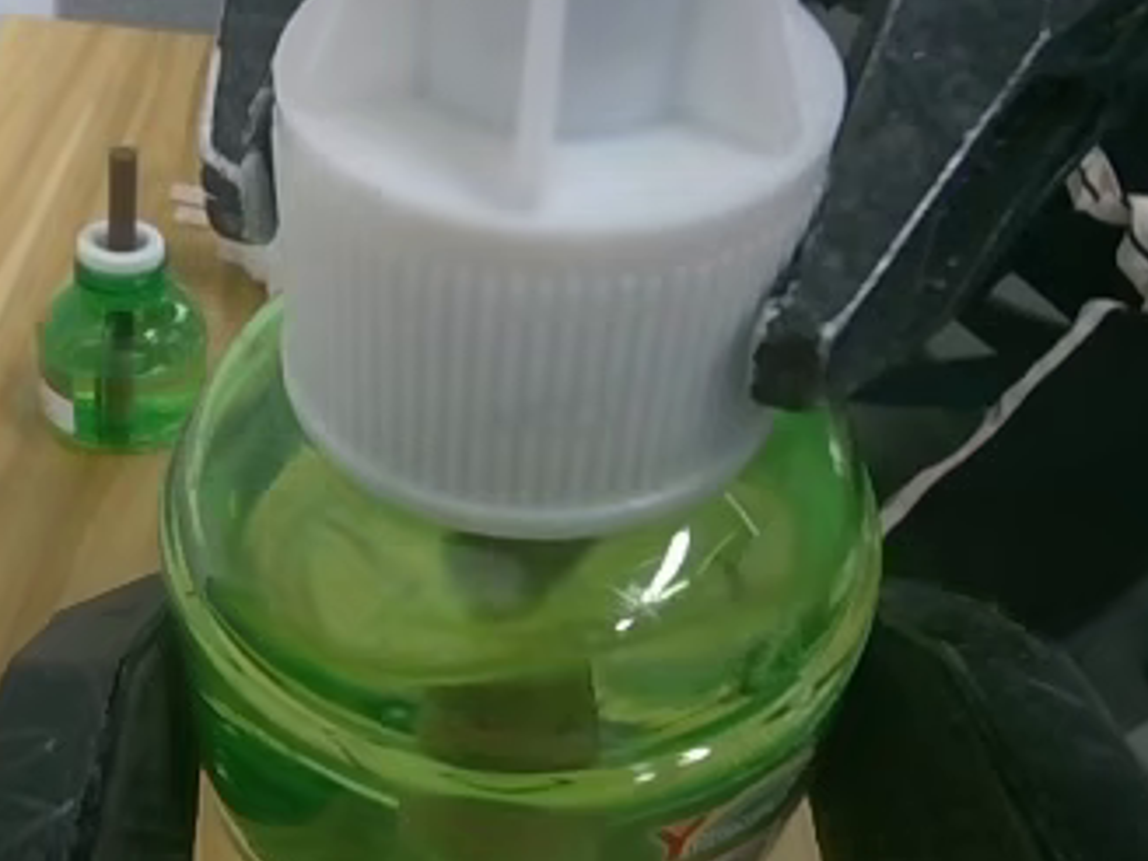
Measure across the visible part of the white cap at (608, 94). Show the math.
Actual span: about 2.4 cm
Endpoints: (278, 94), (841, 94)
Span in the image = 841 - 278 = 563 px
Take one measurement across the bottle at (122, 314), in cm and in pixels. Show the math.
Actual span: about 7.6 cm
Endpoints: (122, 148), (122, 449)
Span in the image = 449 - 148 = 301 px
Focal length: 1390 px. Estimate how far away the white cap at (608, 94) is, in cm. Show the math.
Depth = focal length * actual span / span in the image = 1390 * 2.4 / 563 = 5.9 cm
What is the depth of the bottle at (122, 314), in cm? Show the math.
Depth = focal length * actual span / span in the image = 1390 * 7.6 / 301 = 35.1 cm
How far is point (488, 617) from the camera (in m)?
0.07
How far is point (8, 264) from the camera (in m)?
0.42
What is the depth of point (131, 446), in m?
0.36
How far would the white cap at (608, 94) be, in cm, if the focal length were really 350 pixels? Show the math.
Depth = focal length * actual span / span in the image = 350 * 2.4 / 563 = 1.5 cm
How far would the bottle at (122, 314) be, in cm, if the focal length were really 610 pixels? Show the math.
Depth = focal length * actual span / span in the image = 610 * 7.6 / 301 = 15.4 cm
